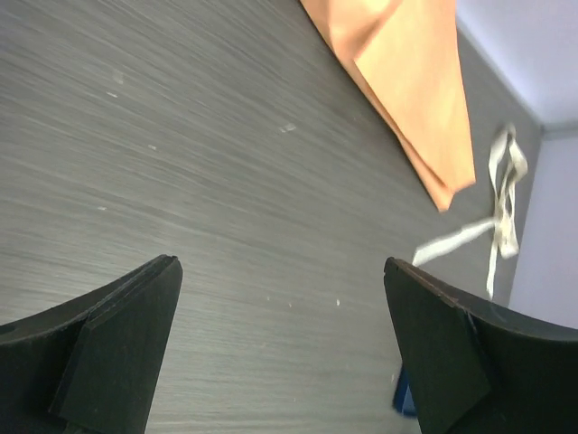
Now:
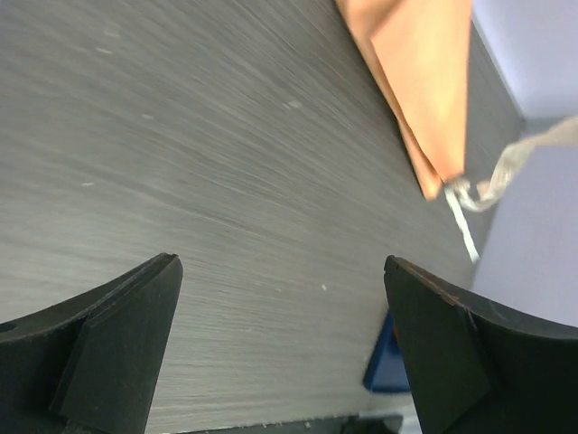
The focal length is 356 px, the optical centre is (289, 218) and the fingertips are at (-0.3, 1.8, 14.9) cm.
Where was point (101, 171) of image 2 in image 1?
[113, 196]
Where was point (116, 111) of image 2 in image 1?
[124, 144]
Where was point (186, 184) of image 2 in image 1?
[192, 206]
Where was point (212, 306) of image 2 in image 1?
[224, 321]
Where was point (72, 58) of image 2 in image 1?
[85, 102]
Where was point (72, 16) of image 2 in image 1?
[85, 69]
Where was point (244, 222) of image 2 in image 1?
[251, 240]
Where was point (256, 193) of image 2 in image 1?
[261, 212]
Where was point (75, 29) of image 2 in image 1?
[87, 79]
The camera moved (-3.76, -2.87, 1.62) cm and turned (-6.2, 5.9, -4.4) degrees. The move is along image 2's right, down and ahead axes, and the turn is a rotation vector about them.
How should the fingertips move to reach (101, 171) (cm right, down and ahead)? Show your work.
In image 1: (113, 196)
Lens distortion: small
Corrected for the turn = (113, 196) rotated by (6.2, -5.9, 4.4) degrees = (66, 138)
Shift in x = 66 - 101 = -35 px
Pixels from centre = 66 - 289 = -223 px
Depth = (focal length * move right - pixels from centre * move ahead) / shift = (356 * (-3.76) - (-223) * 1.62) / (-35) = (-1338.56 - (-361.26)) / (-35) = -977.3 / (-35) = 27.9 cm
Right of the camera ~ -14.9 cm
Down from the camera ~ -3.8 cm
Offset = (right, down, depth) - fingertips = (-14.9, -3.8, 27.9) - (-0.3, 1.8, 14.9) = (-14.6, -5.6, 13.0) cm
Would the fingertips close on that exact spot? no
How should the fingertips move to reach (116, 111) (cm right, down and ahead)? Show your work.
In image 1: (124, 144)
Lens distortion: small
Corrected for the turn = (124, 144) rotated by (6.2, -5.9, 4.4) degrees = (79, 82)
Shift in x = 79 - 116 = -37 px
Pixels from centre = 79 - 289 = -210 px
Depth = (focal length * move right - pixels from centre * move ahead) / shift = (356 * (-3.76) - (-210) * 1.62) / (-37) = (-1338.56 - (-340.2)) / (-37) = -998.36 / (-37) = 27.0 cm
Right of the camera ~ -13.3 cm
Down from the camera ~ -8.2 cm
Offset = (right, down, depth) - fingertips = (-13.3, -8.2, 27.0) - (-0.3, 1.8, 14.9) = (-13.0, -10.0, 12.1) cm
Would the fingertips close on that exact spot? no
